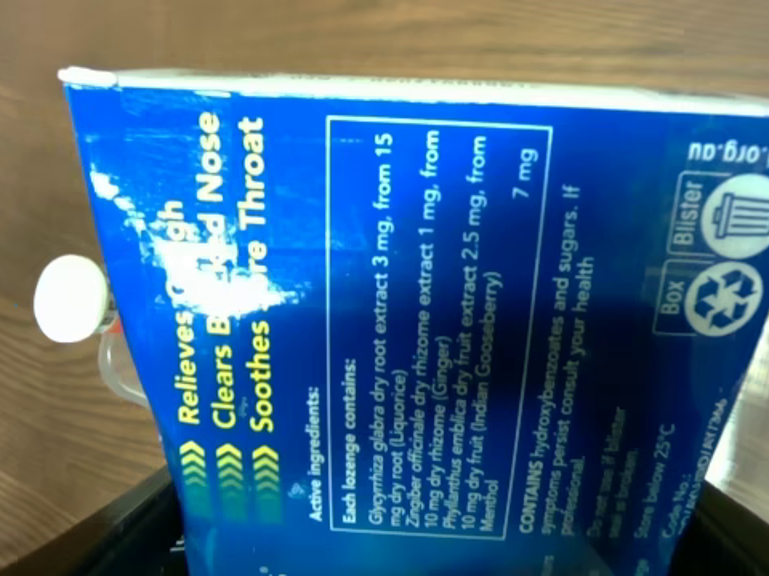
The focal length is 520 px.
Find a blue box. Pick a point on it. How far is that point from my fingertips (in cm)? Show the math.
Where the fingertips would meet: at (422, 476), depth ≈ 9.5 cm
Blue box: at (447, 271), depth ≈ 5.8 cm
Ahead = object depth − fingertip depth = 5.8 − 9.5 = -3.7 cm
Right of the fingertips ≈ 0.3 cm
Down from the fingertips ≈ -3.6 cm
Straight-line distance = √(ahead² + right² + down²) = √((-3.7)² + 0.3² + (-3.6)²) = 5.2 cm
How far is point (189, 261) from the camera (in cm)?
5.9
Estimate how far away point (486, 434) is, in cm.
6.5
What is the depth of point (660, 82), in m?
0.286
